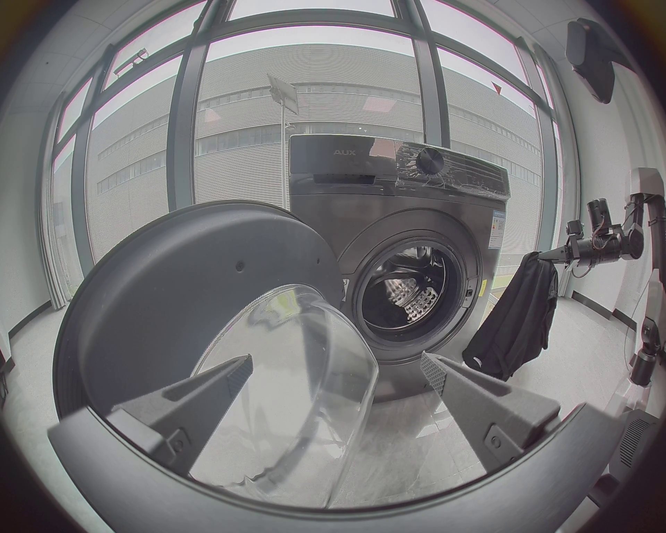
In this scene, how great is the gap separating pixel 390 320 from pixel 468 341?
0.31 m

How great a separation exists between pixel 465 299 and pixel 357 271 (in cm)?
35.9

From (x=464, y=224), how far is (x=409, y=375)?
19.96 inches

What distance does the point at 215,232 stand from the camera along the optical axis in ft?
0.35

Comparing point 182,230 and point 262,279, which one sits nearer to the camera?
point 182,230

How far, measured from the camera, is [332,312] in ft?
0.76

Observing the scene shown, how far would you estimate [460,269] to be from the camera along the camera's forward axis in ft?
1.40

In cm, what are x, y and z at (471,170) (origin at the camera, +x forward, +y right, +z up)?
(33.6, 34.0, 23.3)

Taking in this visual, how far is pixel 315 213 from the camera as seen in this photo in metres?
0.35

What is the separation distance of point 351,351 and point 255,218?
0.736 feet

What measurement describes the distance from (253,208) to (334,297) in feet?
0.70

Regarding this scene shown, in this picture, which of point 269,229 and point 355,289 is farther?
point 355,289

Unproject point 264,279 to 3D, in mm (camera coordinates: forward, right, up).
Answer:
(155, -61, -12)

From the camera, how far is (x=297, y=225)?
19.1 centimetres

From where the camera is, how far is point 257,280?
0.15 metres

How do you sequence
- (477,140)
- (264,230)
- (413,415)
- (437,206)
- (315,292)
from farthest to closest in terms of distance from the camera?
(477,140)
(413,415)
(437,206)
(315,292)
(264,230)

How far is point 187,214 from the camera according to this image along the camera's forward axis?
10.0 centimetres

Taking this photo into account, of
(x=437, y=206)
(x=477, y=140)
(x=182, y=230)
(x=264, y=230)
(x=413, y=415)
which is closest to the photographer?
(x=182, y=230)

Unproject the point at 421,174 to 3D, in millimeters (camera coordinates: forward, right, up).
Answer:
(329, 188, 193)

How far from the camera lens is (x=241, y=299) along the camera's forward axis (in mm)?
133

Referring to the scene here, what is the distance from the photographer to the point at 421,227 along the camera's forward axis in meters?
0.39

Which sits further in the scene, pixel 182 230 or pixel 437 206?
pixel 437 206

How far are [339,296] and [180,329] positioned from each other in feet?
0.91
